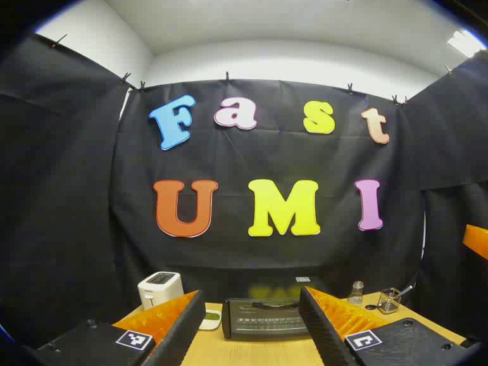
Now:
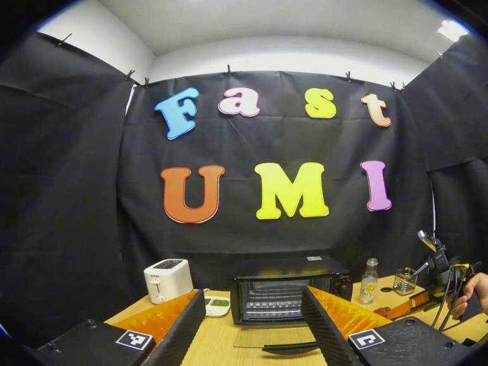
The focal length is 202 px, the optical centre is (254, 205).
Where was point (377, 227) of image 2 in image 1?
[367, 246]
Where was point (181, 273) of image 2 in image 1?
[174, 288]
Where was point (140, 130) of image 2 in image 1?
[134, 138]
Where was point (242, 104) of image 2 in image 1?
[238, 116]
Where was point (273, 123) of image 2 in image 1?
[269, 137]
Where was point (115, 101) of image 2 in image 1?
[109, 107]
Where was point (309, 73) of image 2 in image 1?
[309, 83]
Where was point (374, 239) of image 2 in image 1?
[363, 258]
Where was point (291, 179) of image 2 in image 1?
[284, 197]
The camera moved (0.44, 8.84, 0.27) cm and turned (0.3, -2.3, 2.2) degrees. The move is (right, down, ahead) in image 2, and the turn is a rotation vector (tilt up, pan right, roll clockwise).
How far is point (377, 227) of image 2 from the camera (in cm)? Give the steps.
In image 1: (367, 246)
Lens distortion: too large to triangulate
Depth by eye ≈ 84.5 cm
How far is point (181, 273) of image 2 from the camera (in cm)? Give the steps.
In image 1: (174, 288)
Lens distortion: too large to triangulate
Depth by eye ≈ 65.1 cm
